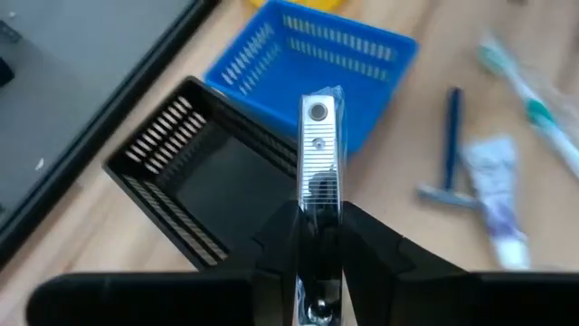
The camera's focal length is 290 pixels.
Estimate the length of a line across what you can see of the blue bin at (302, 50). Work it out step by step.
Physical size: about 15.2 cm
Opposite edges: (226, 50), (389, 99)
Size in pixels = sqrt((389 - 226)^2 + (99 - 50)^2) = 170 px
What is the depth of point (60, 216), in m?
0.302
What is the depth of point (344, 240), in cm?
8.9
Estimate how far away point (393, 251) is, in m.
0.067
